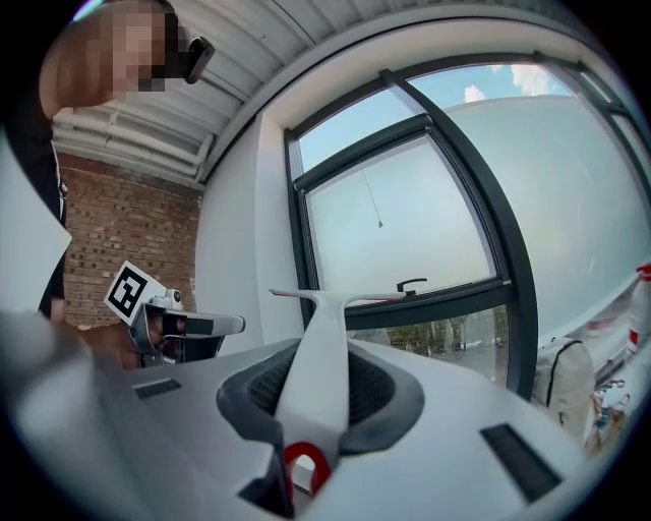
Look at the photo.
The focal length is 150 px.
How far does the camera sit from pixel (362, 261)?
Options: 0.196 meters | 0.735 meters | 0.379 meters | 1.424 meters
0.735 meters
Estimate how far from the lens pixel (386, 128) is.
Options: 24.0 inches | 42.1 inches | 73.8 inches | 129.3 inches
24.0 inches
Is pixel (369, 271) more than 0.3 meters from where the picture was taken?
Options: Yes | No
Yes
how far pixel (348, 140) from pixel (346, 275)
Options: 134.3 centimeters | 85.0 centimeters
85.0 centimeters
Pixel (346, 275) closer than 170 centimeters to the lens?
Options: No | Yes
Yes
